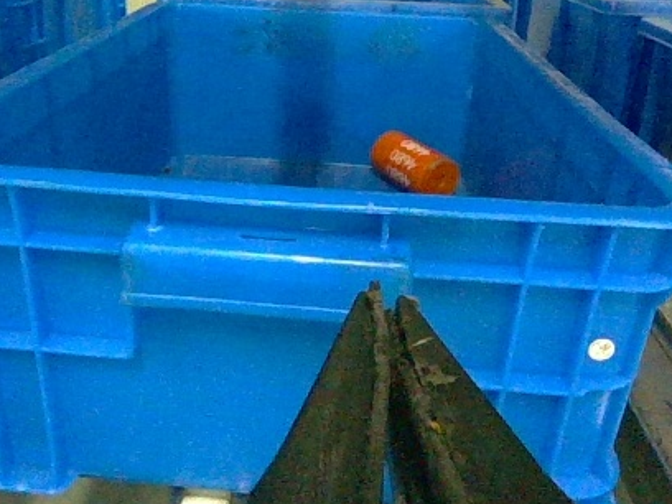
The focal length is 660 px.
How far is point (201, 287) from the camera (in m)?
0.237
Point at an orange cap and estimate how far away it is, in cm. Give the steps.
Location: (404, 158)
Opposite edges: (375, 147), (457, 188)
Size in the image = sqrt((457 - 375)^2 + (188 - 147)^2) = 92 px
Physical size ≈ 8.5 cm
Depth = focal length * physical size / size in the image = 660 * 8.5 / 92 = 61.0 cm
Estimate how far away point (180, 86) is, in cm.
64.9
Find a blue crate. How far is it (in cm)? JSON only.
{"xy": [578, 17], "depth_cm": 72.6}
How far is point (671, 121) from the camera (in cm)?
58.4
